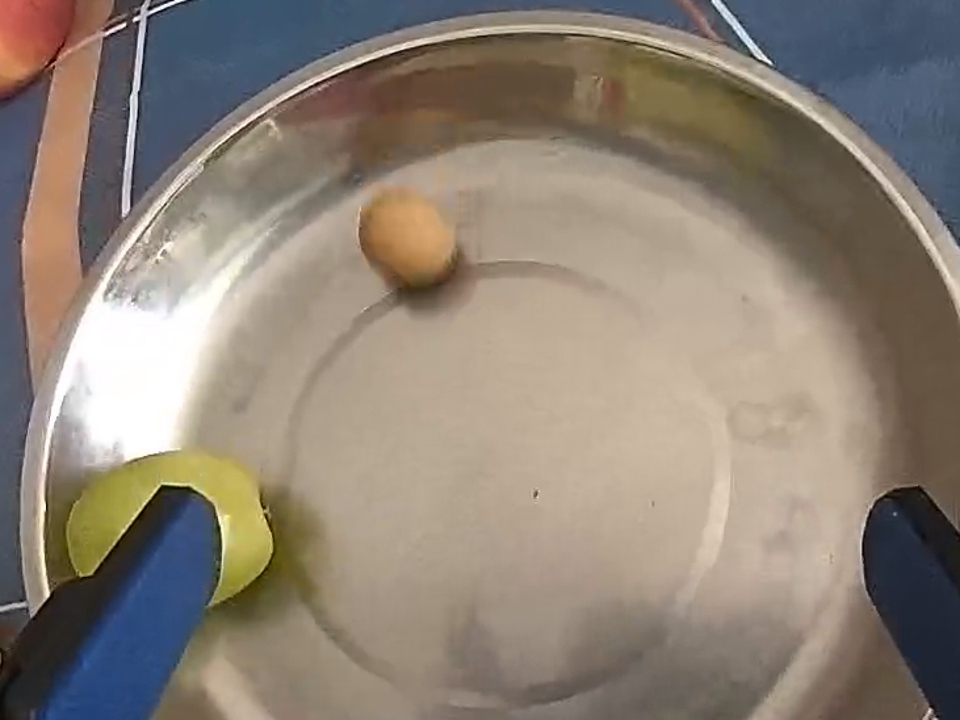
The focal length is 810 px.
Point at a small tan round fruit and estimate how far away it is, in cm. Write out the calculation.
Pixel: (407, 238)
Opposite edges: (368, 201), (448, 281)
Size in the image = √((448 - 368)² + (281 - 201)²) = 113 px
Real size ≈ 2.9 cm
Depth = focal length · real size / size in the image = 810 · 2.9 / 113 = 20.8 cm
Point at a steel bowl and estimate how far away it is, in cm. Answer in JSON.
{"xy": [812, 113], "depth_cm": 18.0}
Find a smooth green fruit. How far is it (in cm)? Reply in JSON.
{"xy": [238, 519], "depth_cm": 16.2}
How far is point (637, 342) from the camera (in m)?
0.195
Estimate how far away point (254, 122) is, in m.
0.206
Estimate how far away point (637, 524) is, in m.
0.174
